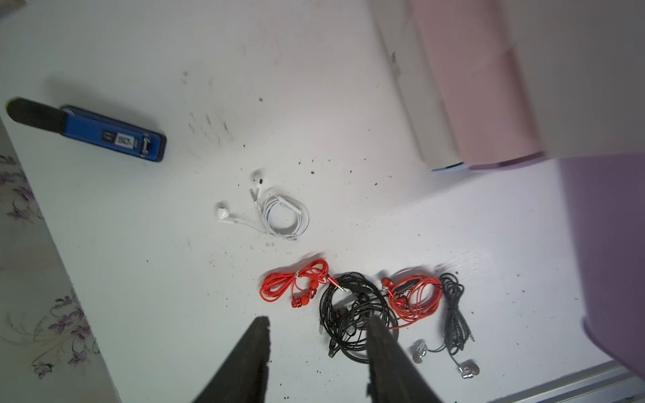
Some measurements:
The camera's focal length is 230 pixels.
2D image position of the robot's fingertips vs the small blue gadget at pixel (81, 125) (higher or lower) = lower
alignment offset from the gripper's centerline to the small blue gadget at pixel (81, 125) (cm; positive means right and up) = [-27.6, 4.1]
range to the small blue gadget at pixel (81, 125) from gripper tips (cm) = 34.8
